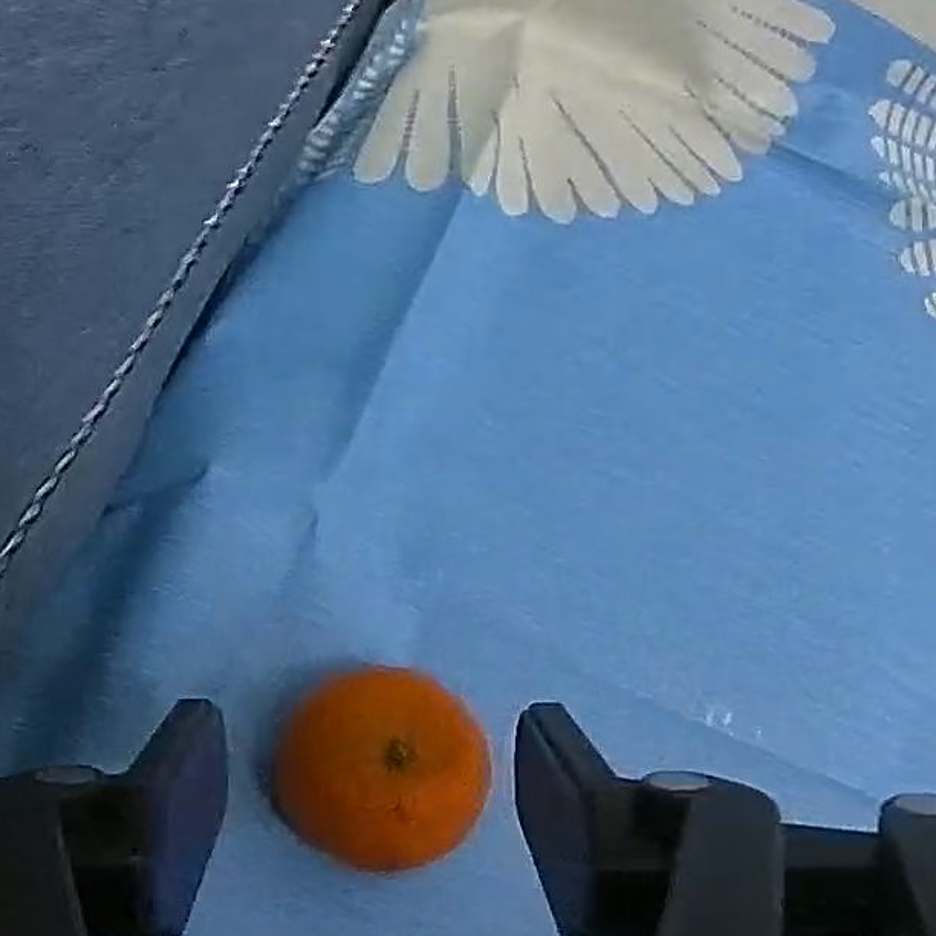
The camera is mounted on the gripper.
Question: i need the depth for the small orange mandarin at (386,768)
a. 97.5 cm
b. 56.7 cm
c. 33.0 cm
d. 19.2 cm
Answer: d.

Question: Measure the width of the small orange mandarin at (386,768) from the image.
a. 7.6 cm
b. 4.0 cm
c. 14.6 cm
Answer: b.

